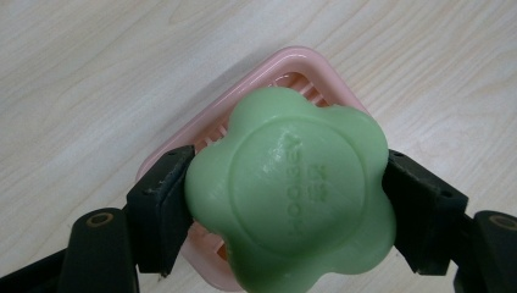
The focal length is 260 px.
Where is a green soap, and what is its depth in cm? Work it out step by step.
Position in the image: (285, 194)
Opposite edges: (186, 200), (380, 179)
Size in pixels = √((380 − 186)² + (200 − 179)²) = 195 px
Physical size ≈ 5.8 cm
Depth = focal length × physical size ÷ size in pixels = 260 × 5.8 ÷ 195 = 7.7 cm
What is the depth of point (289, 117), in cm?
7.5
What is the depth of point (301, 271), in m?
0.075
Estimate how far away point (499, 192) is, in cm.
18.5
